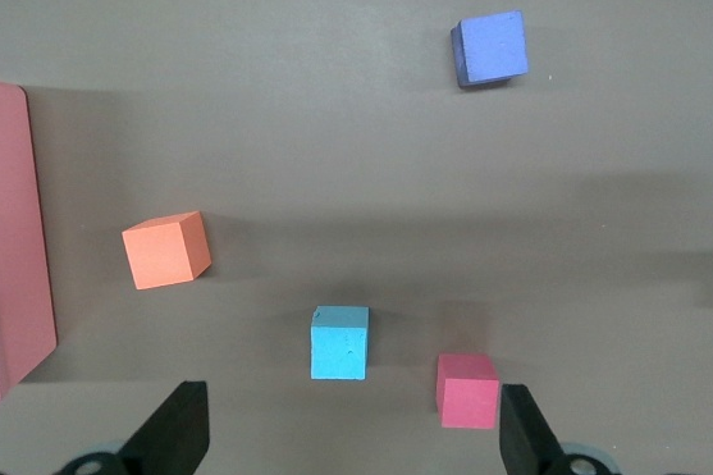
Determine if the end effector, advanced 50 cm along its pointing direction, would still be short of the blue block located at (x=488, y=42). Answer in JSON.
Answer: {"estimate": false}
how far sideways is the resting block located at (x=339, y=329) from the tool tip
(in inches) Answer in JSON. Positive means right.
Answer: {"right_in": -1.6}
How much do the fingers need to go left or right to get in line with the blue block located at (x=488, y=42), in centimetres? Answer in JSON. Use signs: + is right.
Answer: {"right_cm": 10.5}
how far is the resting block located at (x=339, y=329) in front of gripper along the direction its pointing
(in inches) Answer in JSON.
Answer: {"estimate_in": 13.4}
